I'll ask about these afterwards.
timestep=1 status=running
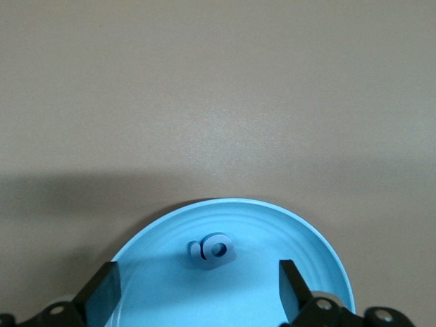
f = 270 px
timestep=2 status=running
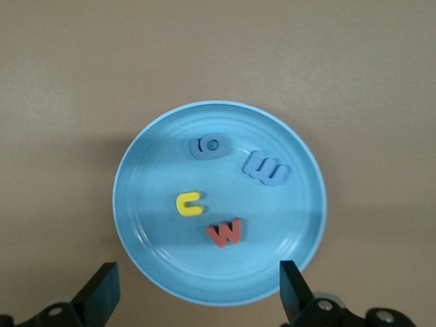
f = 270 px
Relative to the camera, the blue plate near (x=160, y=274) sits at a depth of 10.6 inches.
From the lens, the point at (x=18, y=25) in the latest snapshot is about 10.1 inches away.
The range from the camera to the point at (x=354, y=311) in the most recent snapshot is 11.0 inches.
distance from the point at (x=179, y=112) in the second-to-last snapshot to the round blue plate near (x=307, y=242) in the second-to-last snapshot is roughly 5.5 inches
